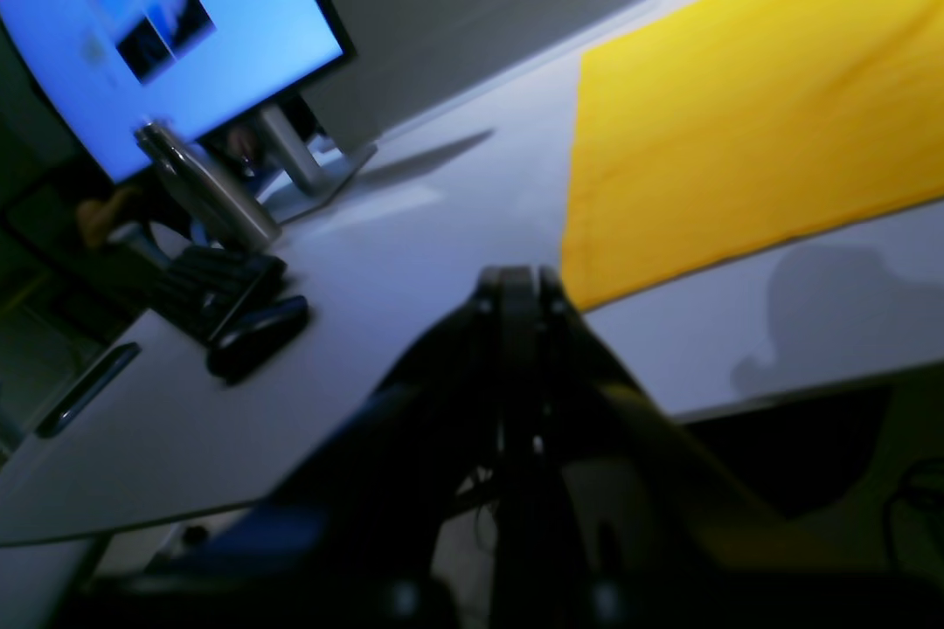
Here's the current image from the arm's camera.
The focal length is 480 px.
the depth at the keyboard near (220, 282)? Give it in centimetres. 61.7 cm
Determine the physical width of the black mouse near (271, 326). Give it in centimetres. 5.0 cm
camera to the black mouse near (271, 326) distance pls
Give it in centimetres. 46.4 cm
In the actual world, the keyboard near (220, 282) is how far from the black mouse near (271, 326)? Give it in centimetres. 21.8 cm
